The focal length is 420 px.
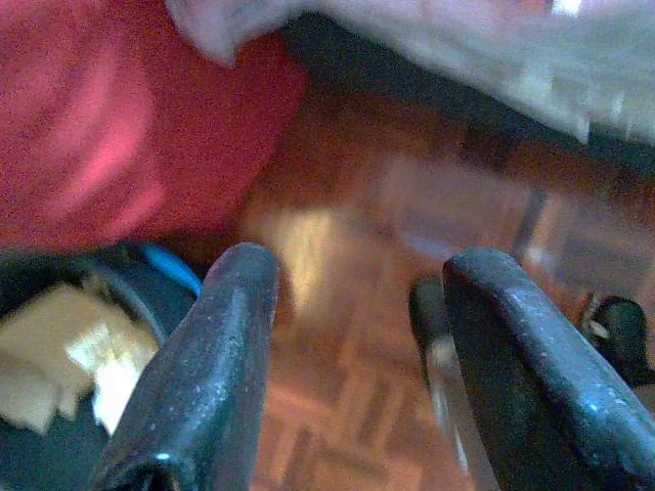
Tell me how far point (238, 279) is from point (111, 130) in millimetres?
261

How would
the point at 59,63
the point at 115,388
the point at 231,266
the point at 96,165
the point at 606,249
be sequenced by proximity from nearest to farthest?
the point at 231,266
the point at 59,63
the point at 96,165
the point at 115,388
the point at 606,249

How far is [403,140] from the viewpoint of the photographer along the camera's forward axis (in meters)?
0.636

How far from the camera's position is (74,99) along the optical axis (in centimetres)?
24.1

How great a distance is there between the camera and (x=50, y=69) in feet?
0.699

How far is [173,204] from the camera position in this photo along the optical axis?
436mm

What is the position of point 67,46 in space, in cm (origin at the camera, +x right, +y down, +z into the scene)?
(-13.4, -10.3, 21.6)

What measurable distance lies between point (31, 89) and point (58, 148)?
0.048 metres

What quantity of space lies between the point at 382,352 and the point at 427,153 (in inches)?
12.60

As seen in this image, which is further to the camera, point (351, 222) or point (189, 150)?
point (351, 222)

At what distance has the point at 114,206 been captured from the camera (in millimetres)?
347

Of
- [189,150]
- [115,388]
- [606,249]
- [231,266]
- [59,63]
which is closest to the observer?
[231,266]

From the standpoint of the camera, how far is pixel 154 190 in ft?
1.266

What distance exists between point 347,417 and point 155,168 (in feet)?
1.672

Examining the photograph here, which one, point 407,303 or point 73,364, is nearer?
point 73,364

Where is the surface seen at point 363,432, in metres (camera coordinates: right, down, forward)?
(0.064, 0.310, 0.682)

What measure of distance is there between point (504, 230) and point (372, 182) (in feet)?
0.707

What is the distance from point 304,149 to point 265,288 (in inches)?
23.11

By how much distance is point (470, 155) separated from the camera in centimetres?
62.8

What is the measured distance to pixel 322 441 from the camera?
692 mm

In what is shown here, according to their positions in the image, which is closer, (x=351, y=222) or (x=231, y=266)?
(x=231, y=266)

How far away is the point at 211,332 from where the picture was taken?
0.064 meters

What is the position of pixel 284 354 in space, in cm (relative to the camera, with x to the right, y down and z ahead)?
(-6.8, 18.1, 68.4)
